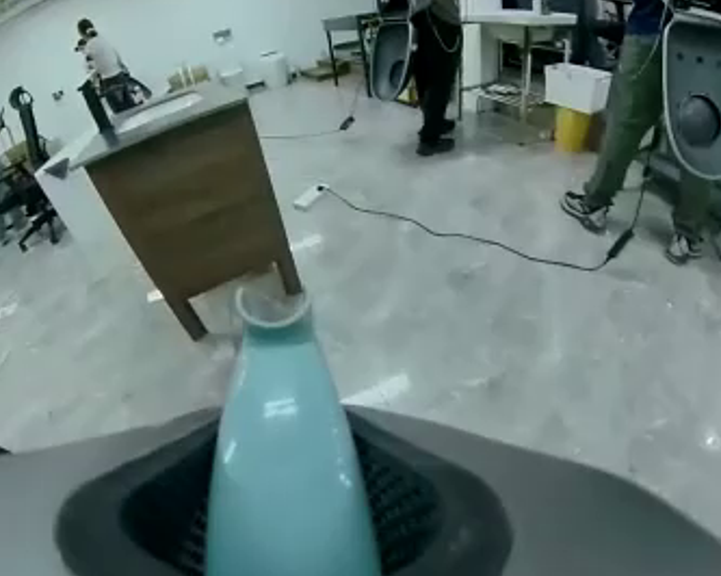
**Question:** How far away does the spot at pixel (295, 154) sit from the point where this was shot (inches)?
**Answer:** Roughly 84.7 inches.

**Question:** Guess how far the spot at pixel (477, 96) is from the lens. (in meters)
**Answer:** Roughly 2.215 meters.

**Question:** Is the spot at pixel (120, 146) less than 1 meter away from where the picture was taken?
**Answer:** Yes.

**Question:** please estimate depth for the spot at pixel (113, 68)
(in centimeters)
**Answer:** Roughly 227.1 centimeters.

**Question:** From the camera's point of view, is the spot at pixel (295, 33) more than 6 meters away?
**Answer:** No.

